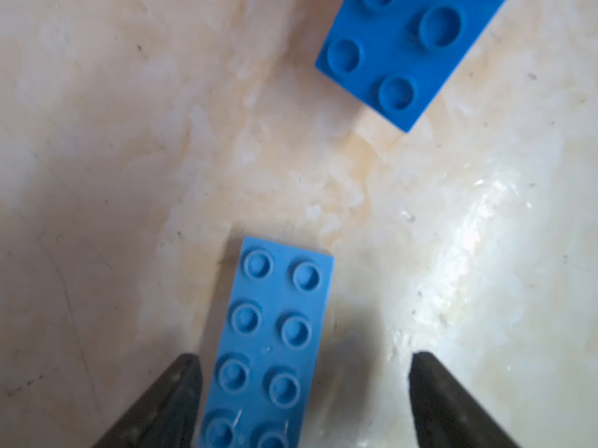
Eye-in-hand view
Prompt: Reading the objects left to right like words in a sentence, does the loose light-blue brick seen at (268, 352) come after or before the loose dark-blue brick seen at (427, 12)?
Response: before

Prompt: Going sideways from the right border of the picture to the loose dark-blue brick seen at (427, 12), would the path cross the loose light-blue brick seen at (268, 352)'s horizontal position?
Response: no

